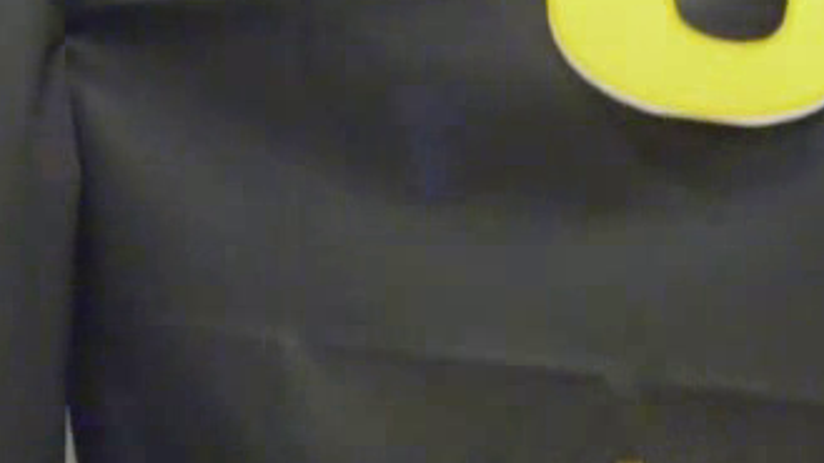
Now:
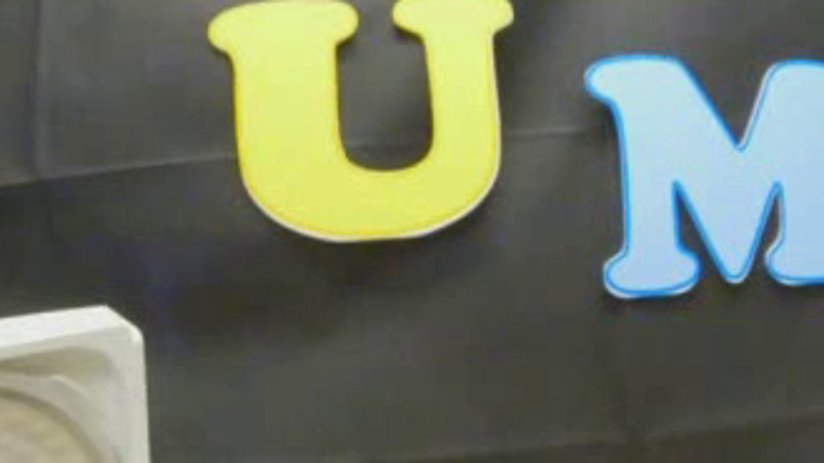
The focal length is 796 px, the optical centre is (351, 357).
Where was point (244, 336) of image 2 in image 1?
[516, 200]
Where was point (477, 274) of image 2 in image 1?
[805, 185]
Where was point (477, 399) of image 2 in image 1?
[780, 334]
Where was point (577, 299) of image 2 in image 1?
out of view
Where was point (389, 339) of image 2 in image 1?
[698, 244]
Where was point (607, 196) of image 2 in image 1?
out of view
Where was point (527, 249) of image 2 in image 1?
out of view
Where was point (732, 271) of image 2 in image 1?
out of view
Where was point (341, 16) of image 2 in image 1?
out of view
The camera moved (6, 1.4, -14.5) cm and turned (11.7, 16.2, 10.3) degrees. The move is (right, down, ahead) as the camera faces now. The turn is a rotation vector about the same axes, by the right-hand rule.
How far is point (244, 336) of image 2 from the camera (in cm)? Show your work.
In image 1: (516, 200)
Lens distortion: too large to triangulate
Estimated depth ≈ 90.7 cm
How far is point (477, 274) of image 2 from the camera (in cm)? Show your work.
In image 1: (805, 185)
Lens distortion: too large to triangulate
Estimated depth ≈ 89.0 cm
